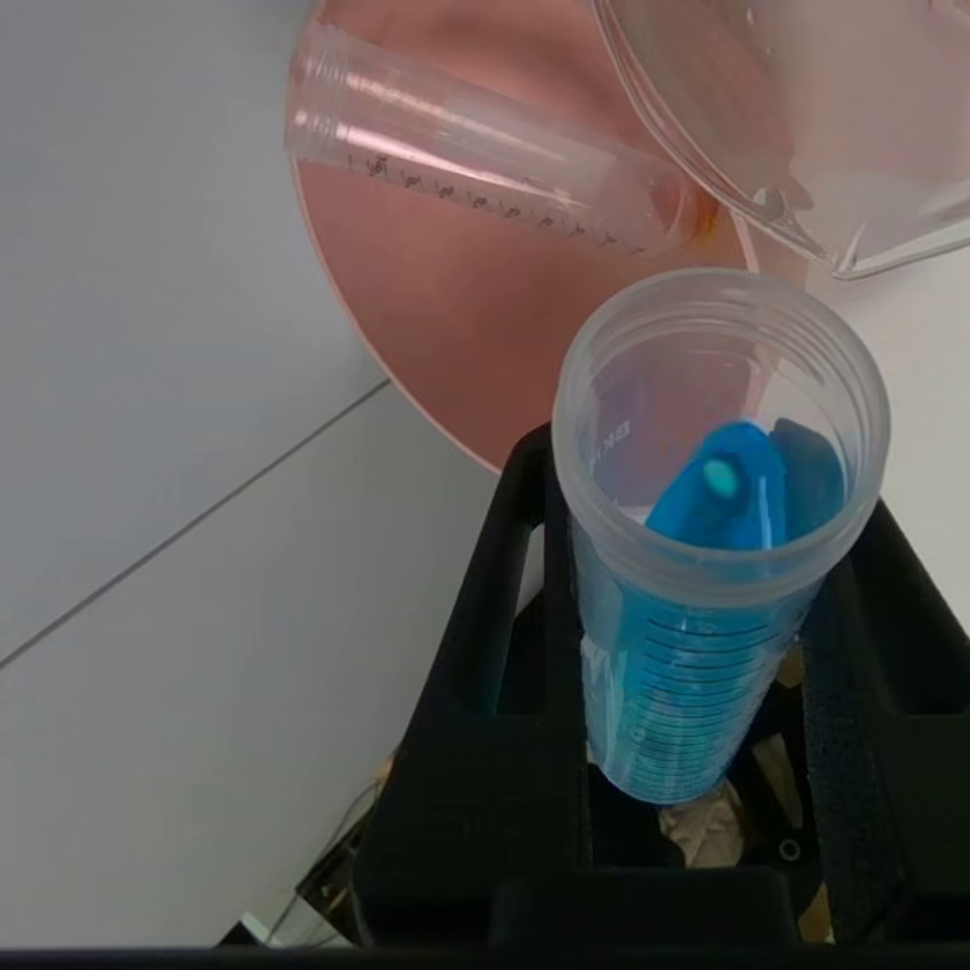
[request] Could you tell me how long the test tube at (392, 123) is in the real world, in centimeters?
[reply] Approximately 11.1 cm.
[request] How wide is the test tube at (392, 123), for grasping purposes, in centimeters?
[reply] Close to 2.9 cm.
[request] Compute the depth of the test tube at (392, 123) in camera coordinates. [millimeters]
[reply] Depth: 207 mm.
